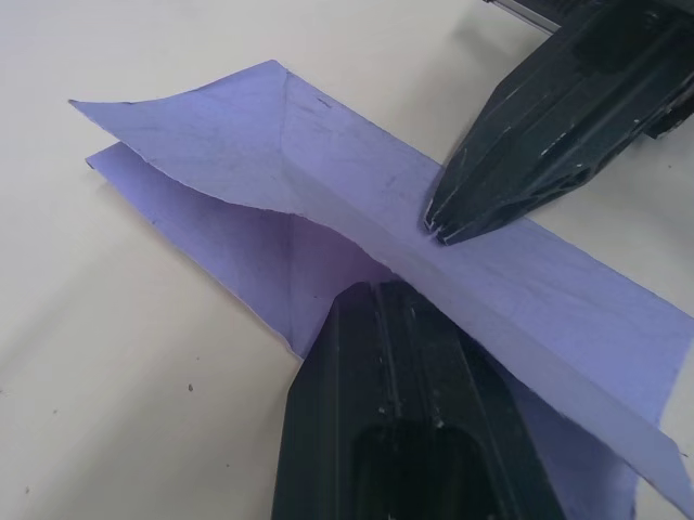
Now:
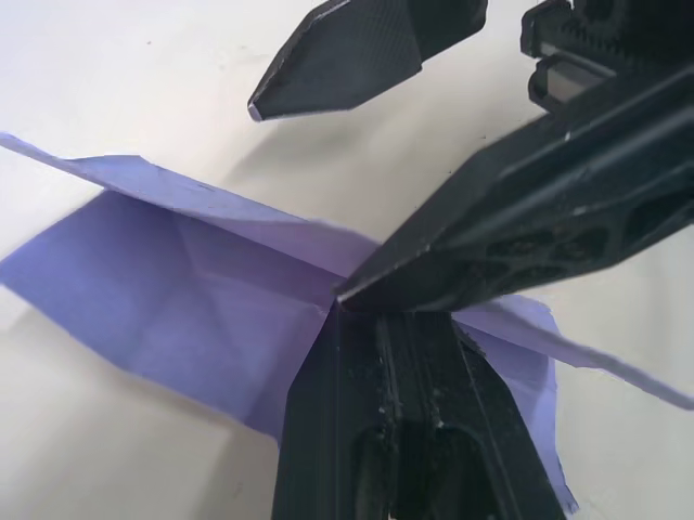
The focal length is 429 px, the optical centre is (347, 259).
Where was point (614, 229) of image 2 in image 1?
on the gripper
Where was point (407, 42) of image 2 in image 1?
out of view
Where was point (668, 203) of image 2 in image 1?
on the gripper
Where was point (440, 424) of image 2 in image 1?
on the gripper
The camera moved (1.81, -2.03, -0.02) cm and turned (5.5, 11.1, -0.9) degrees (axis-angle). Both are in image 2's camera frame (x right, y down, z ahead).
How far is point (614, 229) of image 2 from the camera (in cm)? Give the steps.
In image 1: it moves with the camera, so can't triangulate
Estimated depth ~ 6.1 cm
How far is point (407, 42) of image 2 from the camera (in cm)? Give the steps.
In image 1: out of view, so can't triangulate
Estimated depth ~ 11.9 cm
